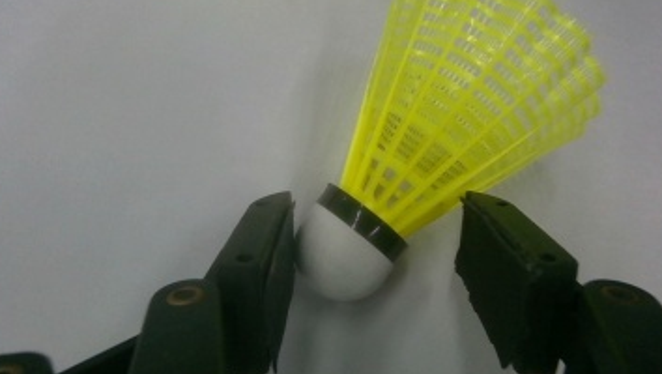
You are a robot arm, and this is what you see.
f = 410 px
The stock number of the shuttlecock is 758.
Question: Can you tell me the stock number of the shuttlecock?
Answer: The shuttlecock's stock number is 758.

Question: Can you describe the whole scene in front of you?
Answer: A bright yellow shuttlecock lies on a plain, pale grey surface, with its white base pointing down and to the left and its mesh skirt opening toward the top right. My two dark gripper fingers come in from the bottom of the view, one on either side of its base. Nothing else is in view on the surface.

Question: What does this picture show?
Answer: It shows a yellow shuttlecock with a white rounded base lying on a plain pale surface between two dark gripper fingers.

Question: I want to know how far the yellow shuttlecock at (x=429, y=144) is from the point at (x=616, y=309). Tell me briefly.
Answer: Roughly 4.5 centimetres in a straight line.

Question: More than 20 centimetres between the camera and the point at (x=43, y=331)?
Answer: No

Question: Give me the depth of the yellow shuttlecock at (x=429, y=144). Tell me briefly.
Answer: Approximately 8.7 centimetres.

